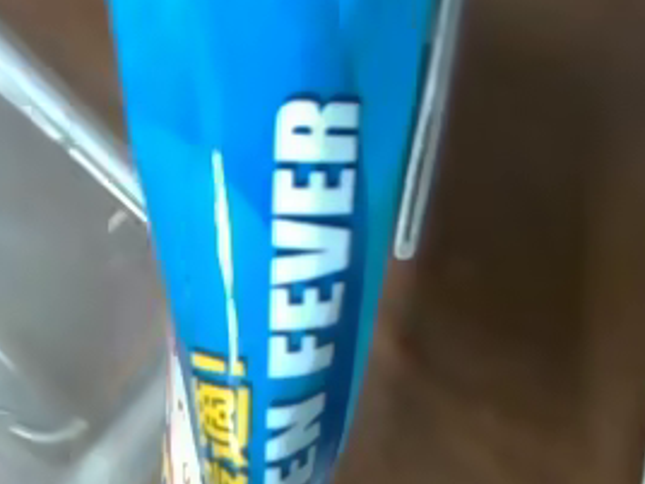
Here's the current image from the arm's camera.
Which is closer to the camera if you compare the spot at x=46, y=376 and the spot at x=578, y=309? -> the spot at x=46, y=376
What's the camera's distance to the spot at x=470, y=186? Round it. -> 0.37 metres
I'd like the distance from the camera to the spot at x=525, y=46. Round it. -> 0.37 metres
Does the gap between the lens and the spot at x=126, y=138 exceed 0.69 metres? Yes or no? -> no
What's the as-the-crow-flies distance from the spot at x=138, y=340 to the spot at x=525, y=46? Round it. -> 0.22 metres
